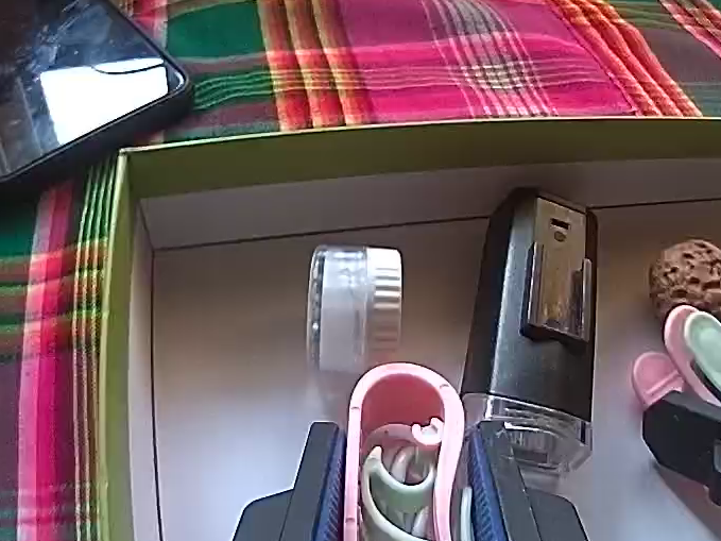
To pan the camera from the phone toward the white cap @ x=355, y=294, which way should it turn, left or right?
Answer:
right
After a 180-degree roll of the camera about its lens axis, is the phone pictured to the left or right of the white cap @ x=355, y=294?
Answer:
right
